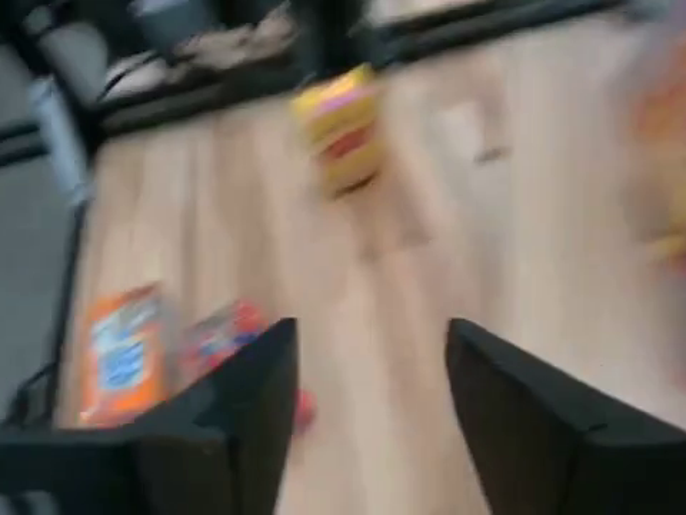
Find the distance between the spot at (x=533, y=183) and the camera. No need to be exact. roughly 498 millimeters
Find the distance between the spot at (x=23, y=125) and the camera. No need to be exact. roughly 665 millimeters
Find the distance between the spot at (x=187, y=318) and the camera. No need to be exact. roughly 472 millimeters
